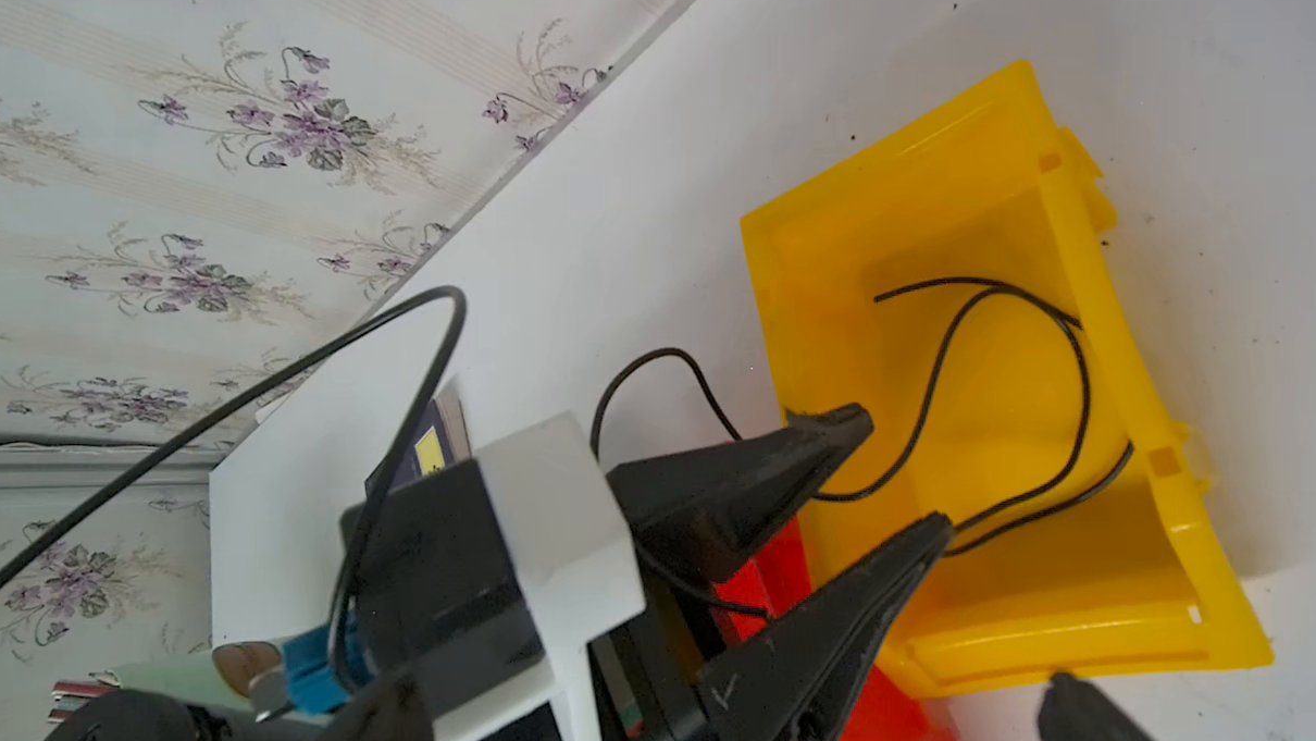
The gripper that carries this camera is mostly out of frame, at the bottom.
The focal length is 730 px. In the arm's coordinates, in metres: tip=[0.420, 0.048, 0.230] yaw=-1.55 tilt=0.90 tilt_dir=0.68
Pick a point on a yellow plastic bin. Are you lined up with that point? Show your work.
Yellow plastic bin: at (981, 639)
Where the gripper would land if lowered straight down: (1097, 554)
Offset right in the picture ≈ -0.028 m
Offset up in the picture ≈ -0.023 m
Picture right, in the arm's axes = (cos(yaw), sin(yaw)) = (cos(-1.55), sin(-1.55)) = (0.021, -1.000)
Picture up, in the arm's axes = (-sin(yaw), cos(yaw)) = (1.000, 0.021)
Move = offset right × picture right + offset up × picture up = -0.028 × (0.021, -1.000) + (-0.023) × (1.000, 0.021) = (-0.024, 0.028) m
Target = tip + move = (0.420, 0.048) + (-0.024, 0.028) = (0.396, 0.076) m
Length of the move = √((-0.024)² + 0.028²) = 0.037 m
Lined up (within 0.02 m)? 0.037 ≥ 0.02, so no
